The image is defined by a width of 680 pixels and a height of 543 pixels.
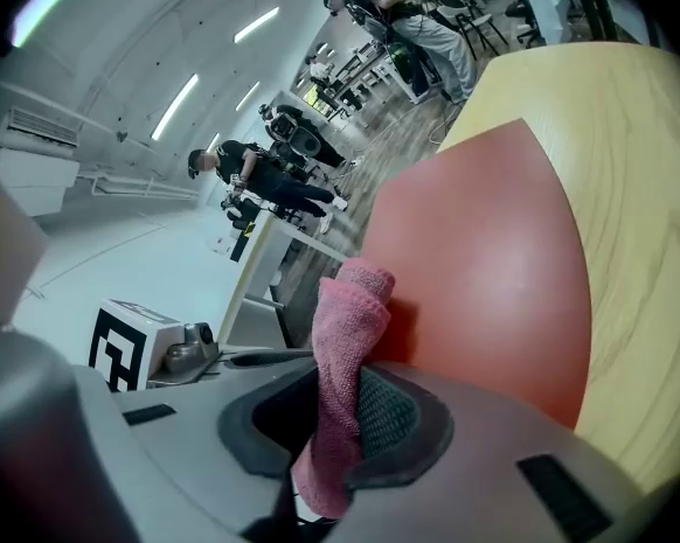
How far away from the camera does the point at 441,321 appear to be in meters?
0.09

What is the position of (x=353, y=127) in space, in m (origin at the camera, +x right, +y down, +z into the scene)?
(0.261, -2.834, 2.883)

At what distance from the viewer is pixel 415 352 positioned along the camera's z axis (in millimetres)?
103

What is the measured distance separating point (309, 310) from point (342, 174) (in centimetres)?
189.1

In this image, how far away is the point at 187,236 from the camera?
2.54 metres

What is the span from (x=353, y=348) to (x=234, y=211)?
298.2 centimetres

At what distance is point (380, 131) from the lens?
1.96 metres

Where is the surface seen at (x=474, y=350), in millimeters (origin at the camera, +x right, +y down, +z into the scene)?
(68, 41, 72)

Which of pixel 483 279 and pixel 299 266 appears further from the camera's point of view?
pixel 299 266

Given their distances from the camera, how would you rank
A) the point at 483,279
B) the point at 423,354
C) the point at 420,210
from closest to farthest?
the point at 483,279
the point at 423,354
the point at 420,210

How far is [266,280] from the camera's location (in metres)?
2.04

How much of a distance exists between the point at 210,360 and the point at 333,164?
2.98m

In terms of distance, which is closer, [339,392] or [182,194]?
[339,392]

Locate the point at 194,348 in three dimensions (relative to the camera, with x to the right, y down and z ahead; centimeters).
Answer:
(-11.7, 6.3, 11.3)

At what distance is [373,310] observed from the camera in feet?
0.29

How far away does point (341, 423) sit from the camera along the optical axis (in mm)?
79

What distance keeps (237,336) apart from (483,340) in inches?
64.86

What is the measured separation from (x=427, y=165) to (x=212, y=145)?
6077mm

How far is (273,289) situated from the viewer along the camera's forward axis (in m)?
2.67

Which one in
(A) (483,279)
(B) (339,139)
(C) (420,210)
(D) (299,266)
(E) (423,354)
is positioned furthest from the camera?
(B) (339,139)

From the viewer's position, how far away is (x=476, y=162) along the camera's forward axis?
96mm

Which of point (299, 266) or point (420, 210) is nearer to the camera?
point (420, 210)

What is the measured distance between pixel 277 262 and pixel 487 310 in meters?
2.15
